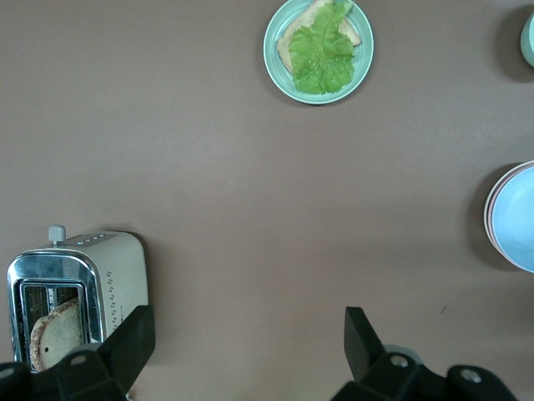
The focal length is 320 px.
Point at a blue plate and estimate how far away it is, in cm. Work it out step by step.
Pixel: (512, 215)
Edge pixels: (512, 177), (512, 262)
Apparent span = 262 - 177 = 85 px
Actual span ~ 15.6 cm
Distance = focal length * actual span / apparent span = 320 * 15.6 / 85 = 58.7 cm
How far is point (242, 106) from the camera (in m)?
0.62
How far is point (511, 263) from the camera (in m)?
0.62
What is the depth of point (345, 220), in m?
0.63
